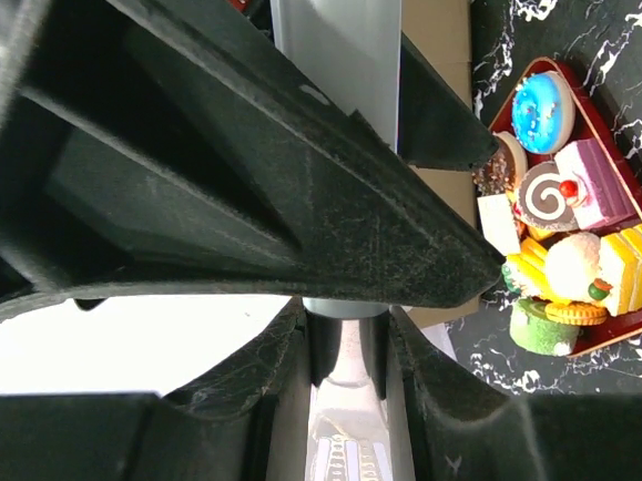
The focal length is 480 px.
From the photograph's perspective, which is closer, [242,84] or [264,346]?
[242,84]

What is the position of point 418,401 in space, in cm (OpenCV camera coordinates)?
(1.6, 2.6, 7.4)

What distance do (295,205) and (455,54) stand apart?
49.6 centimetres

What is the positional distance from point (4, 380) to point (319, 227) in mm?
771

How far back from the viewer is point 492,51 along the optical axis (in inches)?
19.42

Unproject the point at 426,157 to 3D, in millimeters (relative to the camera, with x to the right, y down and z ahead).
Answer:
(37, -29, 166)

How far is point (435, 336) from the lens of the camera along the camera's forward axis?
75.0cm

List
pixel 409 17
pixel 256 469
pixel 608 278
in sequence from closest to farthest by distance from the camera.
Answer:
pixel 256 469
pixel 608 278
pixel 409 17

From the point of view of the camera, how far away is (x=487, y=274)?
0.261 feet

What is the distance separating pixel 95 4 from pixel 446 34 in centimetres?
50.1

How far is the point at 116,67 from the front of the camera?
0.082m

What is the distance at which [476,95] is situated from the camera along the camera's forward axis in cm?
53.8

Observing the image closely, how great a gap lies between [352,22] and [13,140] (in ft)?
0.192

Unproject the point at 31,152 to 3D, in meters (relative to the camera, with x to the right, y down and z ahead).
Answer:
(-0.050, -0.015, 0.087)

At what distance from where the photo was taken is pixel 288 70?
0.249 ft

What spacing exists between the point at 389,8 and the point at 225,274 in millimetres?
56

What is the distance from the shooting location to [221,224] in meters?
0.089

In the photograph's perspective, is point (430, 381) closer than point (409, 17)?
Yes

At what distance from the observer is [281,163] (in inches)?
3.20

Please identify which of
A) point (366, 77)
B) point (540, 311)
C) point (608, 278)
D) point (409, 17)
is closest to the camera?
point (366, 77)

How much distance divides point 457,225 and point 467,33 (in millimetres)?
509

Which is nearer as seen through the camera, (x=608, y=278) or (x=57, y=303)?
(x=57, y=303)

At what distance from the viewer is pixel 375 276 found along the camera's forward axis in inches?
3.36
